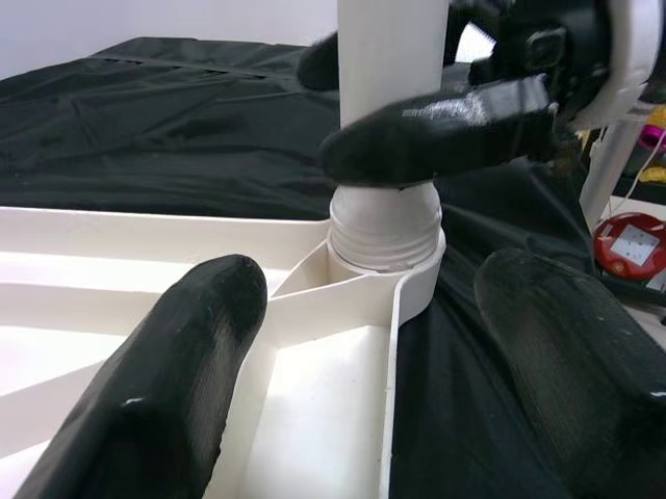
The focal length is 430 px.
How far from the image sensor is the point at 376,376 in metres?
0.17

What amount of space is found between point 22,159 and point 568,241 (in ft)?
1.29

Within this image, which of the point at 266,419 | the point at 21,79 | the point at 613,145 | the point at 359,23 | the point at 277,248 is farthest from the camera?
the point at 613,145

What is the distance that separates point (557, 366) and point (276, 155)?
0.28 meters

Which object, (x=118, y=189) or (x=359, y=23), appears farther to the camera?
(x=118, y=189)

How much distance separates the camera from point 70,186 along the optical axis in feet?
0.97

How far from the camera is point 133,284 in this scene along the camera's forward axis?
215 mm

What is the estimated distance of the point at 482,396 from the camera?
168 millimetres

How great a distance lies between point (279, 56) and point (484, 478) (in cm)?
49.7

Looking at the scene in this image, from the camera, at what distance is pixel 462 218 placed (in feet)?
0.83

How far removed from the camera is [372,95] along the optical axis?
0.443 feet

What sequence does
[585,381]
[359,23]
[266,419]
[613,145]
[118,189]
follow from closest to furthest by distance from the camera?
[585,381], [359,23], [266,419], [118,189], [613,145]

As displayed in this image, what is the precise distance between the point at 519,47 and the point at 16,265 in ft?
0.86

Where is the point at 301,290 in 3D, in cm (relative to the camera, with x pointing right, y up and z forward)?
(-1.7, -2.1, 19.5)

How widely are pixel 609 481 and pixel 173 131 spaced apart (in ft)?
1.21

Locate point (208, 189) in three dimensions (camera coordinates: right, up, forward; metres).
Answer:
(-0.088, 0.038, 0.286)

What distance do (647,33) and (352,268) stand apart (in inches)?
4.98

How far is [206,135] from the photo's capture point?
347 mm

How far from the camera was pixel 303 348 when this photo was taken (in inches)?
7.35

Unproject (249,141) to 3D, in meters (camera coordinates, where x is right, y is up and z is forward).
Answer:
(-0.071, 0.083, 0.336)

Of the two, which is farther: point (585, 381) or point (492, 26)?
point (492, 26)

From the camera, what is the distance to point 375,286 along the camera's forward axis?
0.585 feet

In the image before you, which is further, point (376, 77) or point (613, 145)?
point (613, 145)
